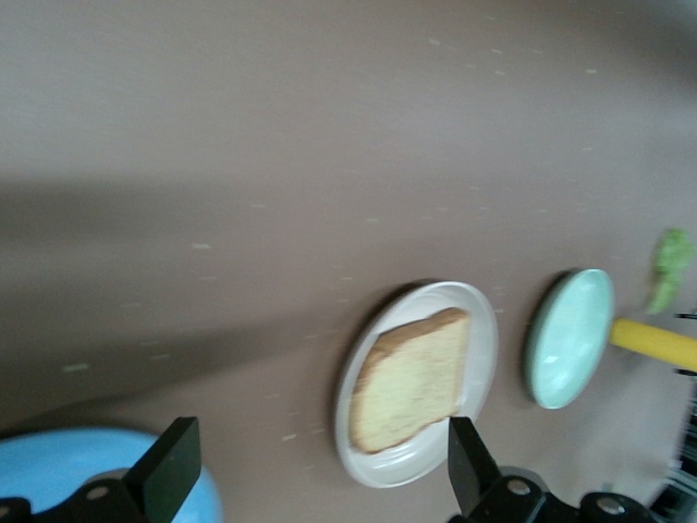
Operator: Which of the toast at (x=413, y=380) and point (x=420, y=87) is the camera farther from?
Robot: the toast at (x=413, y=380)
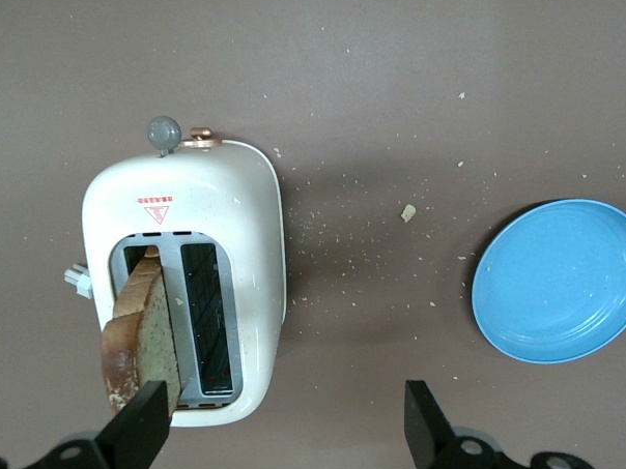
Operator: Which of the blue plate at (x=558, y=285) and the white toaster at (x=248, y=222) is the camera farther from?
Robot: the blue plate
